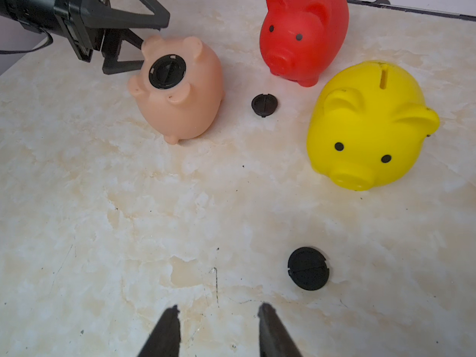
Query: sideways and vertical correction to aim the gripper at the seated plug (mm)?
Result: 58 to the left, 58 up
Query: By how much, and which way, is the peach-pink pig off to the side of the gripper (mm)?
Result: 31 to the left
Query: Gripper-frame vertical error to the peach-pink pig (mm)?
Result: 42 up
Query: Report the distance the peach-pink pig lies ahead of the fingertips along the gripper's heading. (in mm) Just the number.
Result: 217
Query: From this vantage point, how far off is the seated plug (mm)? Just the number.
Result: 287
